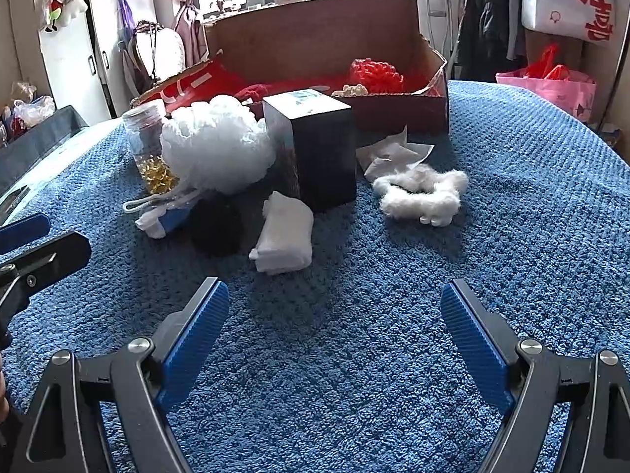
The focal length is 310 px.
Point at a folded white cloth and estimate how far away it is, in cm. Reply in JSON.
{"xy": [283, 235], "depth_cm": 15.6}
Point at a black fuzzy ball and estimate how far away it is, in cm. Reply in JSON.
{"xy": [217, 226], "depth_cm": 16.6}
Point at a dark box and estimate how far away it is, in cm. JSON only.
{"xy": [317, 151], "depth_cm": 17.9}
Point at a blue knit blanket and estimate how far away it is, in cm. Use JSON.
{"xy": [533, 206], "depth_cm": 17.8}
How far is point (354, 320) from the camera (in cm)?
13.2
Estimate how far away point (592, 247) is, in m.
0.138
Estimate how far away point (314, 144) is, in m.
0.176
